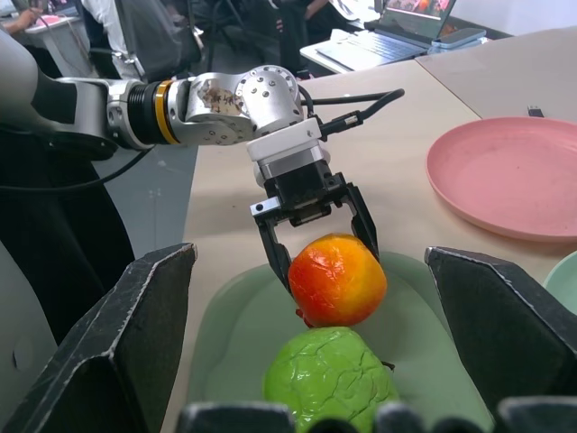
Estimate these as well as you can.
Give me the depth of the spot at (368, 179).
A: 57 inches
B: 106 inches
C: 16 inches
D: 30 inches
-> C
Which one is more distant from the lens: the spot at (470, 350) or the spot at (231, 287)?
A: the spot at (470, 350)
B: the spot at (231, 287)
-> B
For this image, is the camera closer to the spot at (105, 124) or not, when compared with the spot at (22, 48)?
A: Yes
B: No
-> B
distance camera the spot at (33, 329)
A: 6 inches
B: 11 inches
-> B
What is the distance between the camera and the spot at (182, 119)?
A: 13 inches
B: 9 inches
C: 4 inches
D: 6 inches
-> A
Based on this photo, what's the distance between the spot at (105, 124) and the spot at (231, 287)?
A: 8 inches
B: 4 inches
-> A
